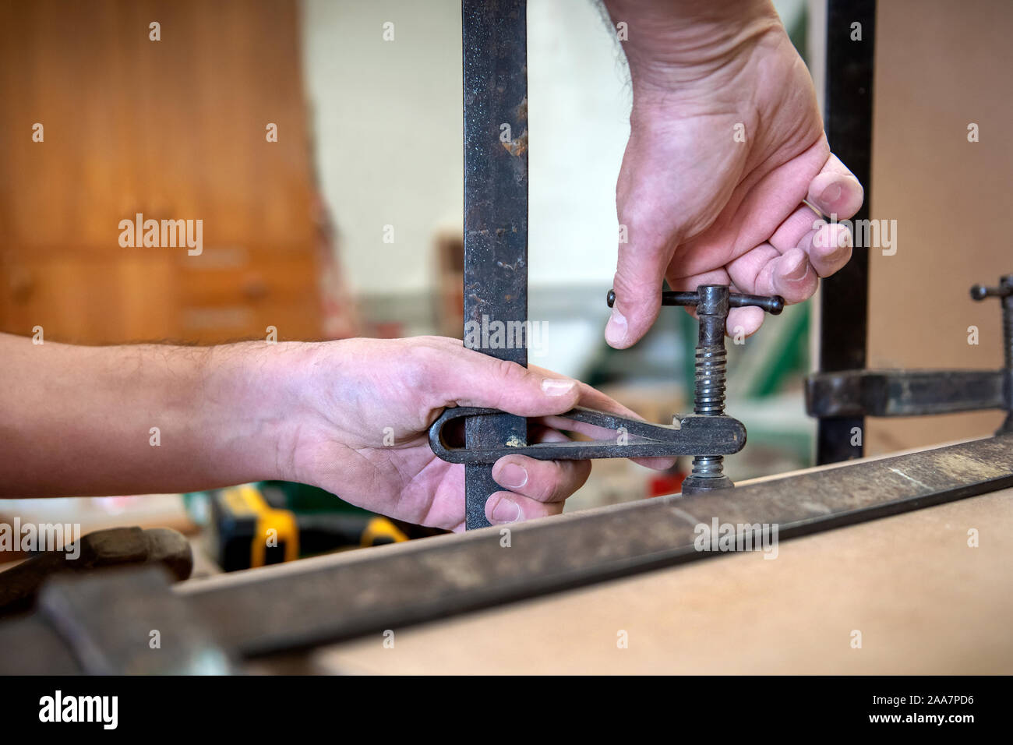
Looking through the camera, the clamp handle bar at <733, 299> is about 18.9 inches away.
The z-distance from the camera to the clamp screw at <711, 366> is 18.5 inches.
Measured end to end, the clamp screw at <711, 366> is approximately 3.6 inches.
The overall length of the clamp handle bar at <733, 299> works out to 3.2 inches.
